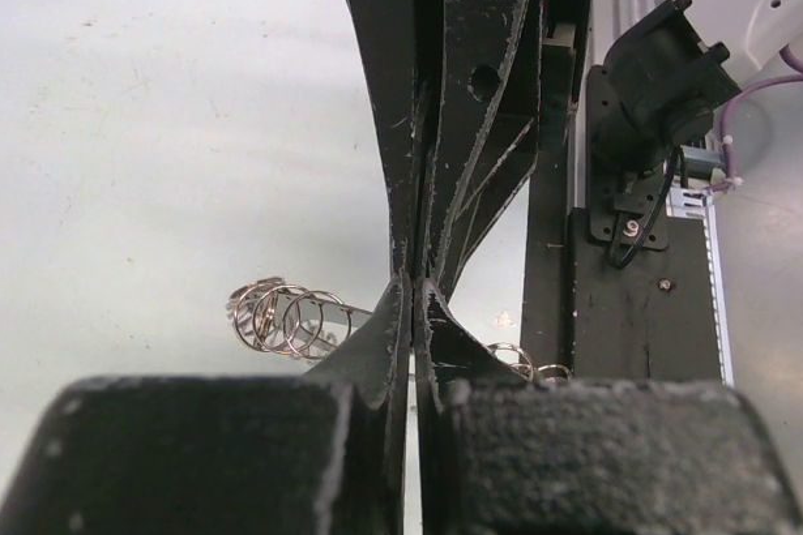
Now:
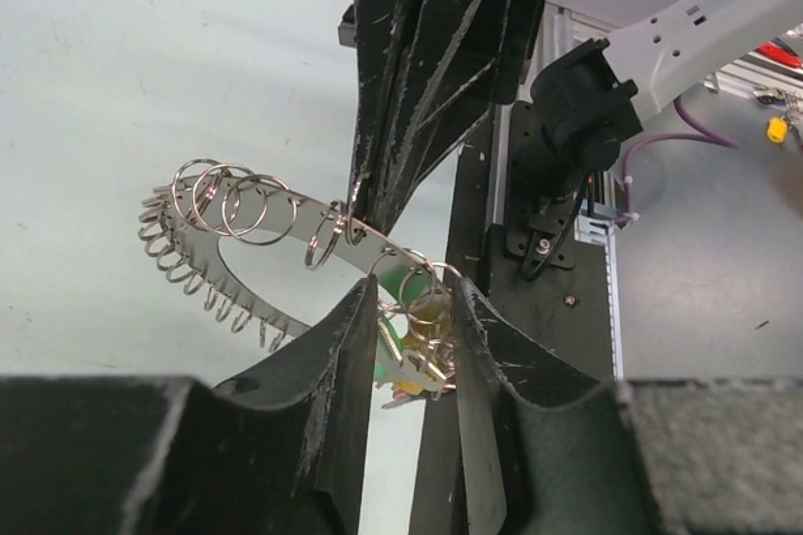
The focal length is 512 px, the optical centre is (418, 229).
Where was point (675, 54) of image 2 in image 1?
[774, 4]
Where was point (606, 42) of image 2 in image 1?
[687, 0]
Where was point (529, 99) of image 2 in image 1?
[605, 67]
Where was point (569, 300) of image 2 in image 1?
[664, 285]
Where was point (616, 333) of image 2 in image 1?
[721, 316]
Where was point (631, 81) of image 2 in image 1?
[720, 44]
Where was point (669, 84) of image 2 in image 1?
[768, 40]
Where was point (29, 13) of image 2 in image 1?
[111, 55]
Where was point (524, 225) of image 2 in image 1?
[608, 206]
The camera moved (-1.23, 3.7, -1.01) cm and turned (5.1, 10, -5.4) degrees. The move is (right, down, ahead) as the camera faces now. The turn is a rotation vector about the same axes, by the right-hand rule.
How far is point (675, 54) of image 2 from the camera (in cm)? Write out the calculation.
Match in image 1: (774, 4)
Lens distortion: small
Without the rotation = (774, 4) rotated by (-5.1, -10, 5.4) degrees = (661, 101)
Shift in y = 101 - 54 = 47 px
Pixels from centre = 101 - 229 = -128 px
Depth = (focal length * move down - pixels from centre * move ahead) / shift = (512 * 3.7 - (-128) * (-1.01)) / 47 = (1894.4 - 129.28) / 47 = 1765.12 / 47 = 37.6 cm
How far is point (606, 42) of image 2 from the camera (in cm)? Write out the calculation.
Match in image 1: (687, 0)
Lens distortion: small
Without the rotation = (687, 0) rotated by (-5.1, -10, 5.4) degrees = (591, 86)
Shift in y = 86 - 42 = 44 px
Pixels from centre = 86 - 229 = -143 px
Depth = (focal length * move down - pixels from centre * move ahead) / shift = (512 * 3.7 - (-143) * (-1.01)) / 44 = (1894.4 - 144.43) / 44 = 1749.97 / 44 = 39.8 cm
